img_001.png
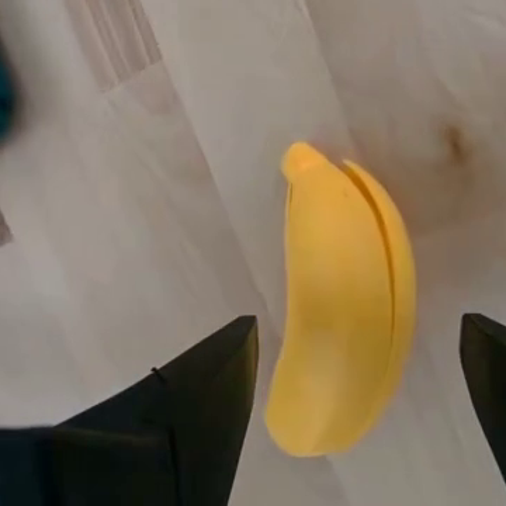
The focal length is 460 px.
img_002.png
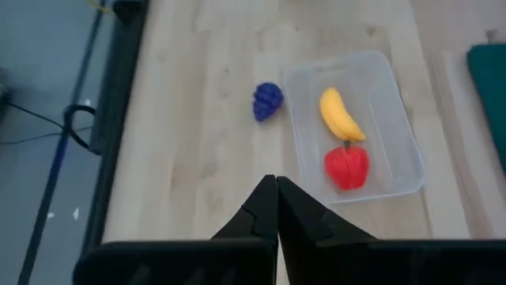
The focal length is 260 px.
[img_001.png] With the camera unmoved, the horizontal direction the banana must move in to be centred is left.
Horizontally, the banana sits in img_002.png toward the right.
